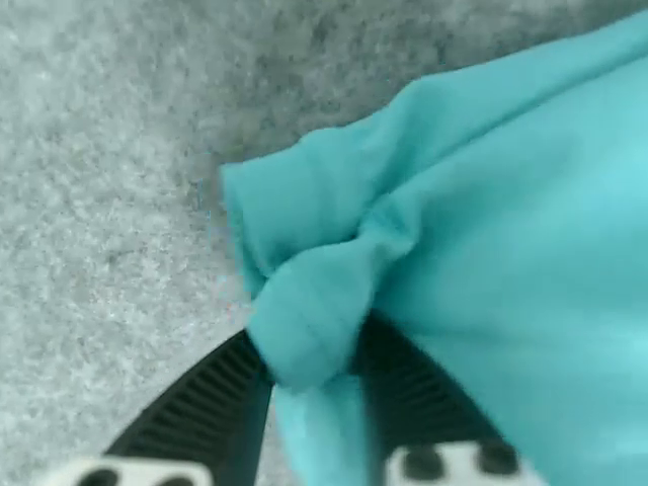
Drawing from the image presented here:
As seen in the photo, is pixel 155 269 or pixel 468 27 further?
pixel 155 269

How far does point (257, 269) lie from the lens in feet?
0.389

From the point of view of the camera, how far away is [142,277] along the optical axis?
0.418 ft

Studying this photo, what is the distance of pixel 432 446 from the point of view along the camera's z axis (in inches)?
3.14

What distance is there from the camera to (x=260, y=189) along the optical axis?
0.109 meters

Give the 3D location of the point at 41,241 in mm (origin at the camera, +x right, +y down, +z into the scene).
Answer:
(-76, -1, 124)

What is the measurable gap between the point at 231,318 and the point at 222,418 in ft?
0.145

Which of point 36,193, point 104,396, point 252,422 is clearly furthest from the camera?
point 104,396

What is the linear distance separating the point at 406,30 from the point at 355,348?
76 millimetres

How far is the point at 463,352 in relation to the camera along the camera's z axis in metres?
0.123

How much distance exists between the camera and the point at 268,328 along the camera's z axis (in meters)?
0.111

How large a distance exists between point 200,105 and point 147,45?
0.018 meters

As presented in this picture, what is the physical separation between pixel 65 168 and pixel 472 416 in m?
0.112

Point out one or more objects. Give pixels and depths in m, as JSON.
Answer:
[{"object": "teal shirt", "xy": [506, 203], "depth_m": 0.108}]

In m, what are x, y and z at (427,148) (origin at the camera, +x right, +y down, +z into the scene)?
(0.025, -0.022, 0.107)

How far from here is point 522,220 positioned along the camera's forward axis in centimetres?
10.9

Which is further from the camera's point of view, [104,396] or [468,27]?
[104,396]

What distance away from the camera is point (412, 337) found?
4.85 inches
